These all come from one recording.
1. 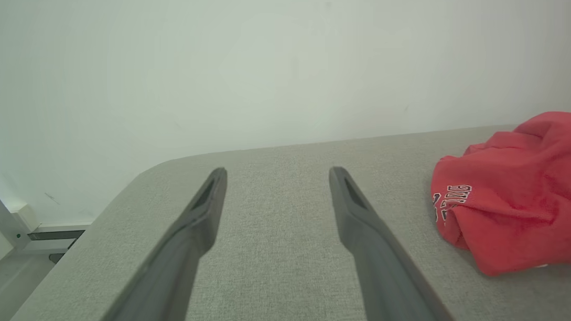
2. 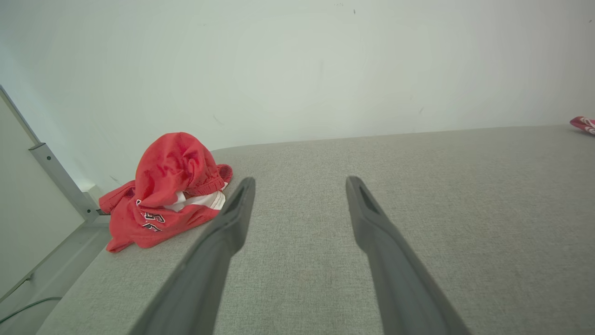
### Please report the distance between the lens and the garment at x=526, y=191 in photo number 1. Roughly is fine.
It's 22 cm away.

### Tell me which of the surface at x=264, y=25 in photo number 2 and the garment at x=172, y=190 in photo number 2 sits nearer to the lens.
That's the garment at x=172, y=190 in photo number 2.

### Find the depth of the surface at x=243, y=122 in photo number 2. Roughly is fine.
The surface at x=243, y=122 in photo number 2 sits about 68 cm away.

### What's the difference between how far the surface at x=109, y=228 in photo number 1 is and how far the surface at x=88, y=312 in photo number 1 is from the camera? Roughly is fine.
I'd say 12 cm.

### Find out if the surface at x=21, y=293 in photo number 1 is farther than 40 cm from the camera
Yes.

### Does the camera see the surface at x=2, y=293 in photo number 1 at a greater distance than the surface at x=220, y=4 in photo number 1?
Yes.

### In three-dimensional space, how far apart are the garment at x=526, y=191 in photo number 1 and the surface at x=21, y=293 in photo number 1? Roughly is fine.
Best guess: 118 cm.

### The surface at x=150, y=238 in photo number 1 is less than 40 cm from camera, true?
Yes.

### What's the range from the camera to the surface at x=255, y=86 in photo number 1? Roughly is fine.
Roughly 63 cm.

